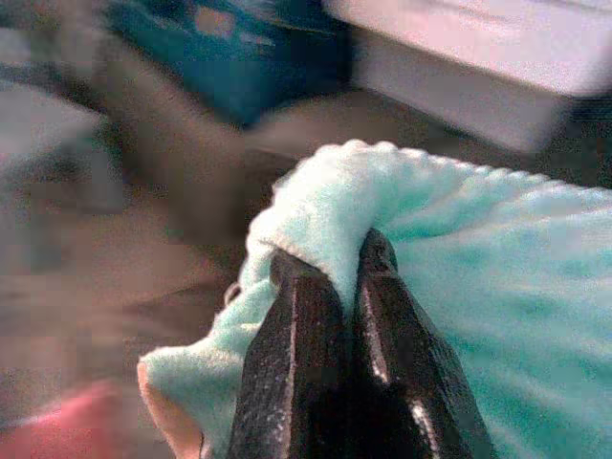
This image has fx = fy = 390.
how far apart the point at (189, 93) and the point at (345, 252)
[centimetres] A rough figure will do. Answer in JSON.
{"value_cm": 91}
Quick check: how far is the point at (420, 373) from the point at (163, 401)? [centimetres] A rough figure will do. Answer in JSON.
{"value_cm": 5}
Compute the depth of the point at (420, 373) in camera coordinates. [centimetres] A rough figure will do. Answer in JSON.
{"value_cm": 6}
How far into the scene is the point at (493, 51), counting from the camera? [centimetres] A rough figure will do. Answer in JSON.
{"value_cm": 51}
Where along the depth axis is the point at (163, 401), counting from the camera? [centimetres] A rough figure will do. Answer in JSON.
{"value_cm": 8}
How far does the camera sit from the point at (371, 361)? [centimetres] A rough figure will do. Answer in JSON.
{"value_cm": 6}
